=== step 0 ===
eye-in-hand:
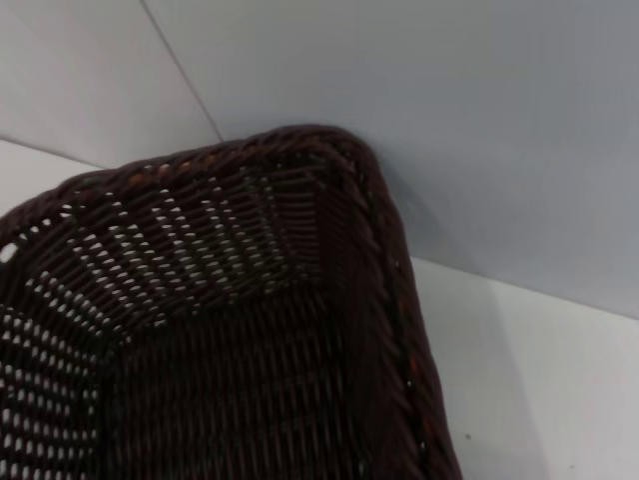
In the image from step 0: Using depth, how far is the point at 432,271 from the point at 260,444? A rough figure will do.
Approximately 154 millimeters.
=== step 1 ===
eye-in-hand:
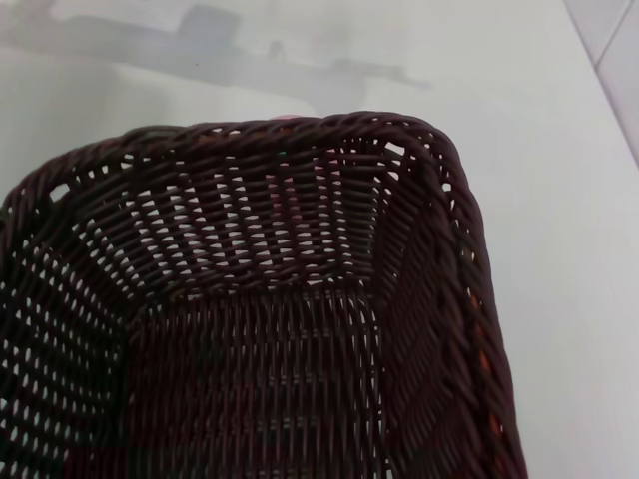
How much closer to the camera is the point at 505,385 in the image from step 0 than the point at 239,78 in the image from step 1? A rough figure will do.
197 millimeters.
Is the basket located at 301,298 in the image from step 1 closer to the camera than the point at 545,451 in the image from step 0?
No.
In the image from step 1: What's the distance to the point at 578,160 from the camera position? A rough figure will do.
Approximately 521 millimeters.
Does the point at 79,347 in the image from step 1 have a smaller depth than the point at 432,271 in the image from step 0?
Yes.
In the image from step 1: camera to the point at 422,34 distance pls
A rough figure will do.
Approximately 624 millimeters.
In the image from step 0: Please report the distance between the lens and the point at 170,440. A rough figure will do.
Approximately 364 millimeters.
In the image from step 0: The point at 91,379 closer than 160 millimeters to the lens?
No.
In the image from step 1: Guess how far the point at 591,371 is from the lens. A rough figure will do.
Approximately 393 millimeters.
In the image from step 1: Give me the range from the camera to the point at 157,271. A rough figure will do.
Approximately 372 millimeters.
